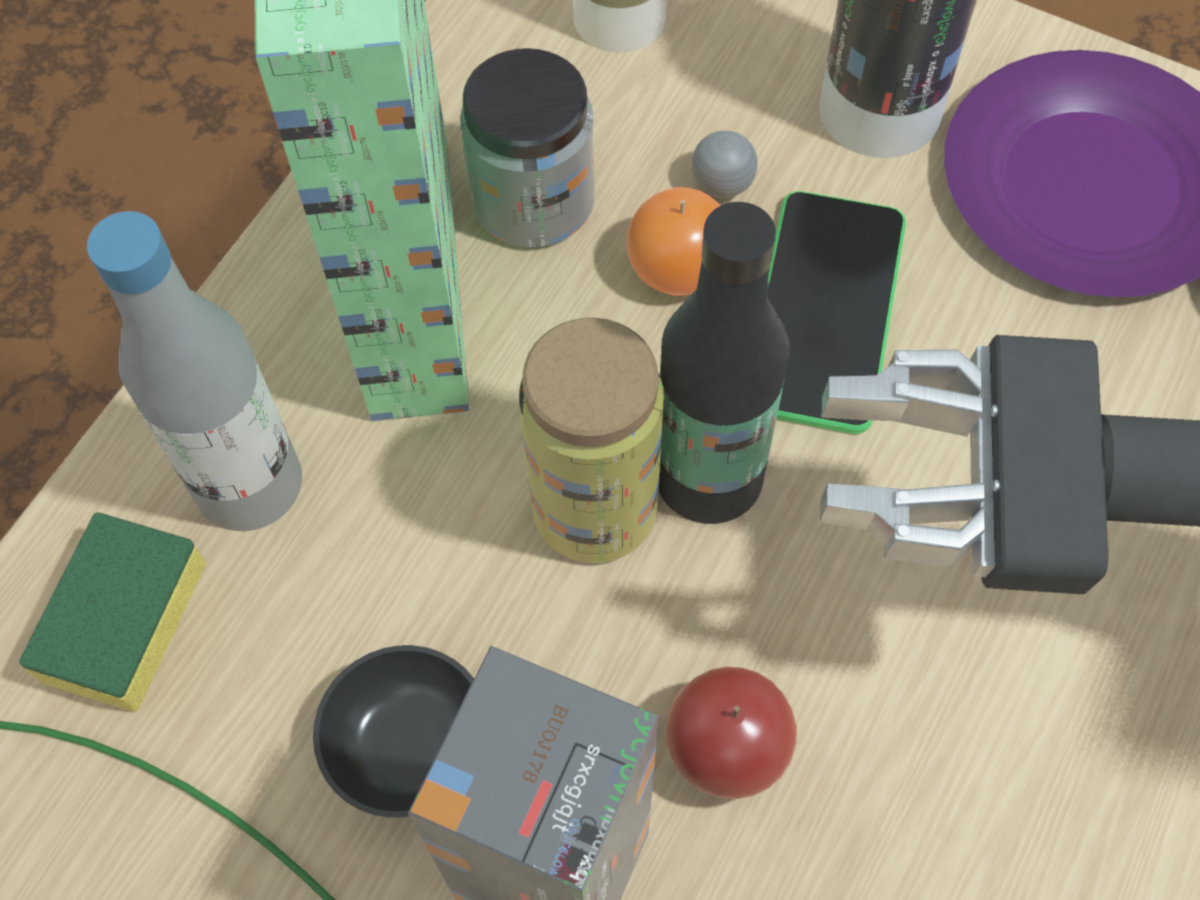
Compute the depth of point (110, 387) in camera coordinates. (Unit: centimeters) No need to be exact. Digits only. 168
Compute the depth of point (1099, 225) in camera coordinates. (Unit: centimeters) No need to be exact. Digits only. 89
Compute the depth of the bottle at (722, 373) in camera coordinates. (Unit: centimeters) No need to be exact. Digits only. 67
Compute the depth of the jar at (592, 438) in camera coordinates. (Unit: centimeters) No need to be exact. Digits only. 67
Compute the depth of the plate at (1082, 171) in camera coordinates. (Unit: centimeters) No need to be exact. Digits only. 91
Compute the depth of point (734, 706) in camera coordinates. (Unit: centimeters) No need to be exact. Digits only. 70
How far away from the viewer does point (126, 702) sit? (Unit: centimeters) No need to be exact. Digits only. 75
